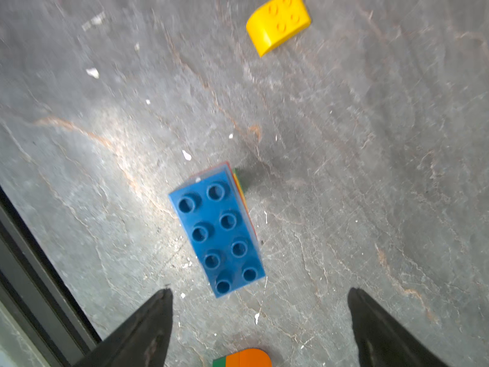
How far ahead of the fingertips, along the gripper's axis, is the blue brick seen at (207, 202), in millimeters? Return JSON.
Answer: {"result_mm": 30}
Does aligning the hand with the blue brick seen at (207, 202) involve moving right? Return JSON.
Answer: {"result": false}
